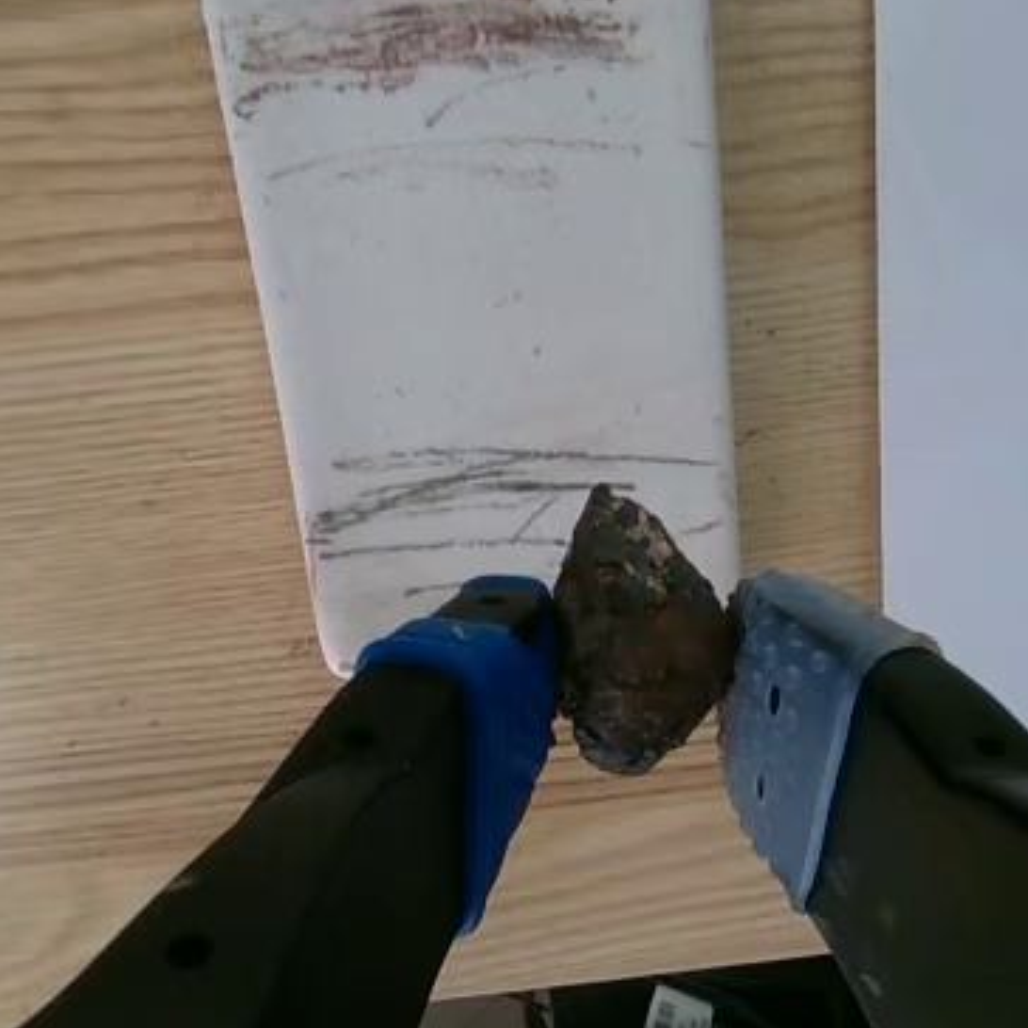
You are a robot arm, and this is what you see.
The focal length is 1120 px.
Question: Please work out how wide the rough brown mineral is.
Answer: Roughly 2.0 cm

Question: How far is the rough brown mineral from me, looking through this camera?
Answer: Roughly 12.6 cm

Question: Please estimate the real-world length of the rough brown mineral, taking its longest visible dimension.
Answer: Roughly 3.2 cm

